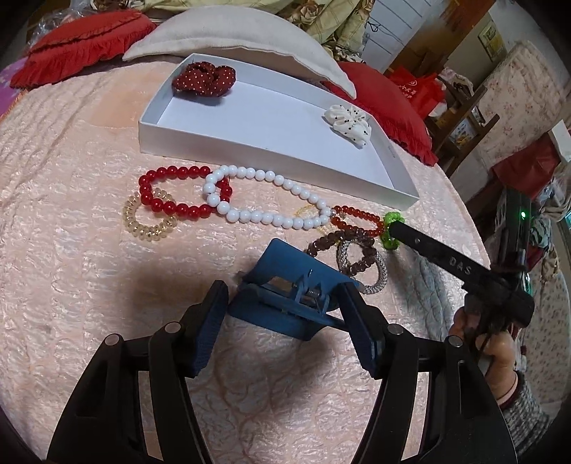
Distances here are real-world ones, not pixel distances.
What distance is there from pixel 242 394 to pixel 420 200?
39.0cm

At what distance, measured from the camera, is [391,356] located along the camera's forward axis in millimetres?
64

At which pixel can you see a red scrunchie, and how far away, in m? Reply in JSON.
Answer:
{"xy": [203, 78], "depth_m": 0.195}

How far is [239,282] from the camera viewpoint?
14.0 centimetres

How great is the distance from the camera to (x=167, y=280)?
120 millimetres

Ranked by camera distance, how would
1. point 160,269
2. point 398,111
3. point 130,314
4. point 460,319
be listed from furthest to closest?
point 398,111, point 460,319, point 160,269, point 130,314

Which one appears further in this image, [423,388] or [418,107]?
[418,107]

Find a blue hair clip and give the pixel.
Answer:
[285, 285]

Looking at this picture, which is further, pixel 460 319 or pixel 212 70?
pixel 212 70

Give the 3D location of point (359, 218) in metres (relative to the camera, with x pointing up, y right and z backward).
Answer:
(0.016, 0.083, -0.227)

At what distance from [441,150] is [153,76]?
4.680ft

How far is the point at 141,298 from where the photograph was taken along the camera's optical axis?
0.107 m

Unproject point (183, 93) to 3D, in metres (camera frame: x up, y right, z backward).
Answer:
(0.174, -0.123, -0.213)

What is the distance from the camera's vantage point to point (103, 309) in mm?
92

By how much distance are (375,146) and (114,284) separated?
0.408 metres

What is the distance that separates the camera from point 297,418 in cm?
10.6

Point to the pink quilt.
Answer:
(89,250)

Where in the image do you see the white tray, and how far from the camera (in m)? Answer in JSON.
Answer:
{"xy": [257, 157], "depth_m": 0.177}

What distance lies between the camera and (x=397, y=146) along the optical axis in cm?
43.8

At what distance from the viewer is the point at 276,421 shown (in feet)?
0.331

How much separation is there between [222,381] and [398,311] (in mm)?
173
